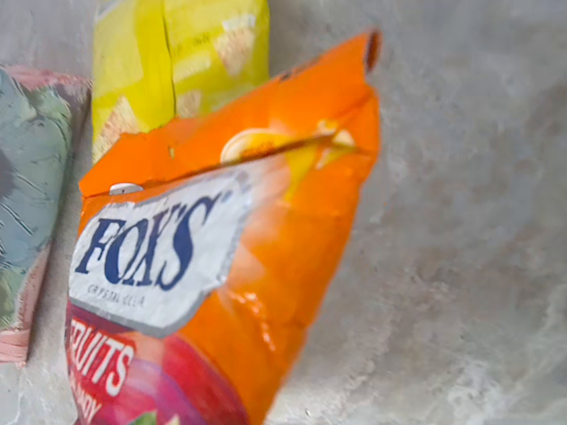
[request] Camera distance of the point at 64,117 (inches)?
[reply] 10.2 inches
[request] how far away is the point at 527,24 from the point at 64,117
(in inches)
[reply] 8.7 inches
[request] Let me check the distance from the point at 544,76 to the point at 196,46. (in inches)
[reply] 5.4 inches
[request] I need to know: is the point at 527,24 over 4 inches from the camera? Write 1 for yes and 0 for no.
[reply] 1
